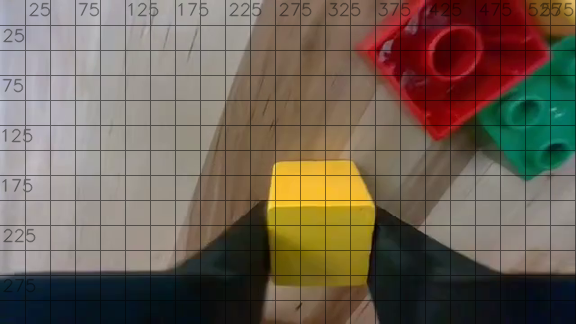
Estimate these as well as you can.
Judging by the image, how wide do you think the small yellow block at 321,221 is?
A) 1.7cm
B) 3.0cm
B) 3.0cm
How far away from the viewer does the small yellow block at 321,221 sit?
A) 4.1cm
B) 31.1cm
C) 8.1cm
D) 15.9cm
C) 8.1cm
